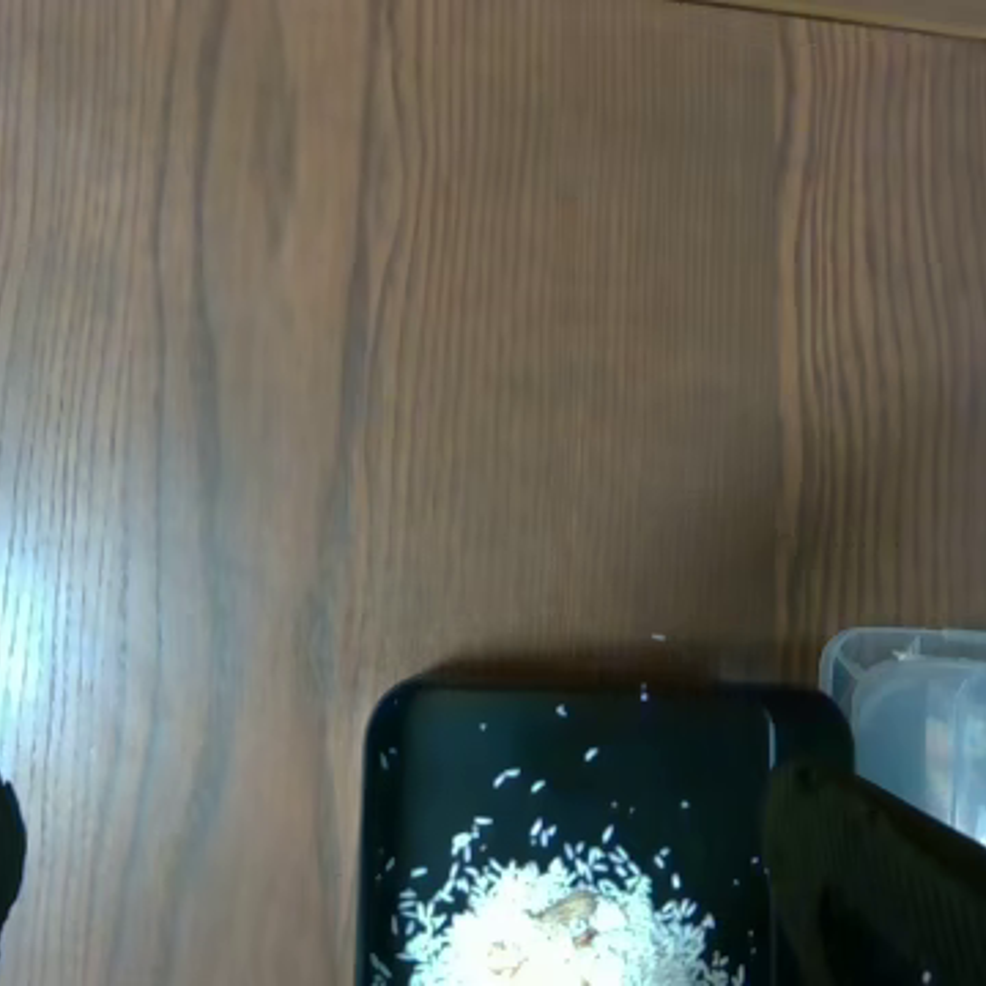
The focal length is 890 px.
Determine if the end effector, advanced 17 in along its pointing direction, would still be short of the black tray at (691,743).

No

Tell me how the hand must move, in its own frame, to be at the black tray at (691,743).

5.0 in to the right / 7.2 in down / 8.5 in forward

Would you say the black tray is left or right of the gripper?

Right

